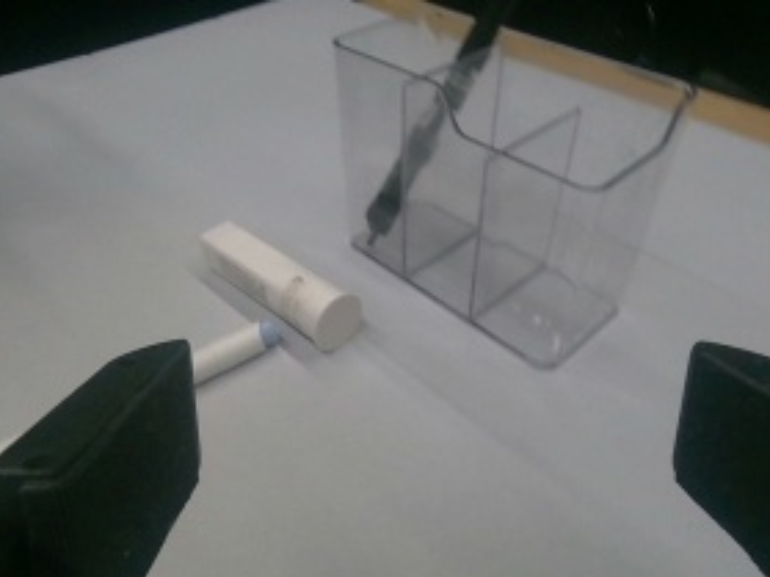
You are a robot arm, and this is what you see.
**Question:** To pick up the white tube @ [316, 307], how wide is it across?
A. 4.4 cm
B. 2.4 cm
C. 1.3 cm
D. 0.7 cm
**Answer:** B. 2.4 cm

